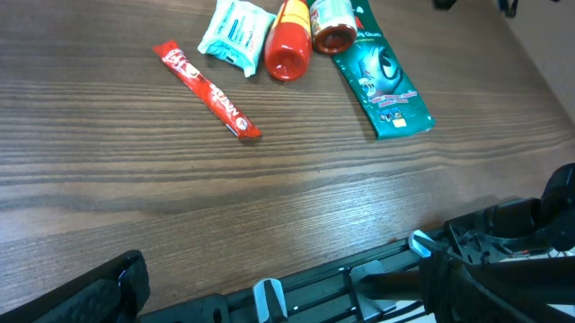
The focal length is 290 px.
(1) How far forward of the tool tip is the red sachet at pixel <210, 94>, along the tool axis?
Solution: 259 millimeters
(2) For alignment with the packet at pixel <234, 36>, is a left correction of the hand required? True or false?
Solution: True
(3) If you want to line up with the red sachet at pixel <210, 94>, is it a left or a right move?
Solution: Left
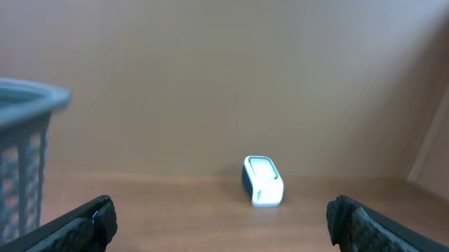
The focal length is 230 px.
(4) How far forward of the tool tip is the grey basket at pixel <22, 168>, along the tool axis?
Solution: 113 millimeters
(5) For alignment with the grey basket at pixel <22, 168>, is a left correction of the hand required? True or false?
Solution: True
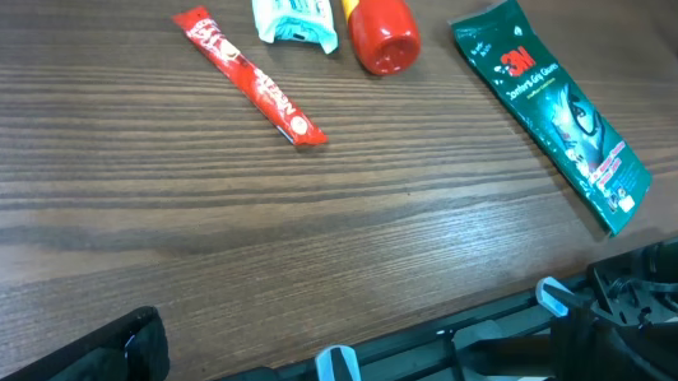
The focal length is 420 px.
(6) How far forward of the tool tip is the red sachet at pixel <255, 84>, along the tool axis?
Solution: 259 millimeters
(7) For alignment with the red sachet at pixel <255, 84>, is a left correction of the hand required? True or false?
Solution: True
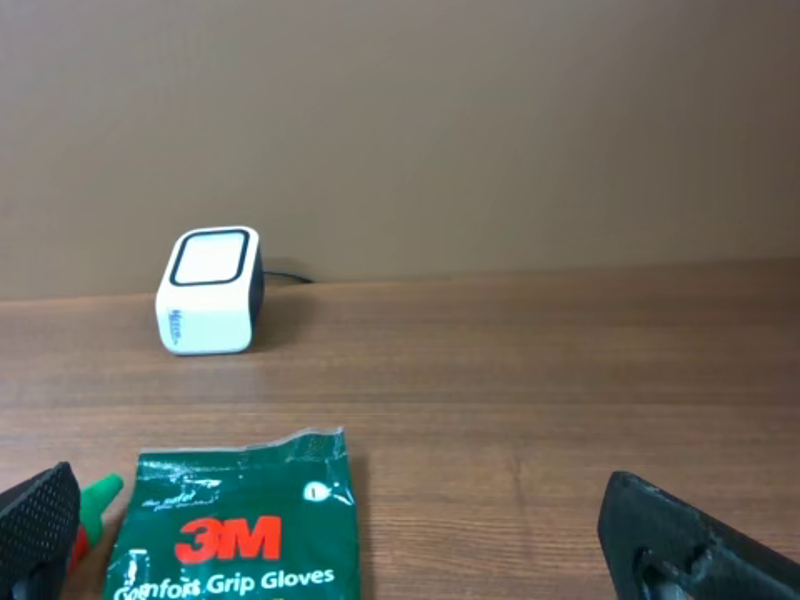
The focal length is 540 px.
(8) How far forward of the tool tip is the green cap at pixel <99, 494>, along the tool axis?
Solution: 176 millimeters
(9) For alignment with the green cap at pixel <99, 494>, is a left correction of the hand required? True or false?
Solution: True
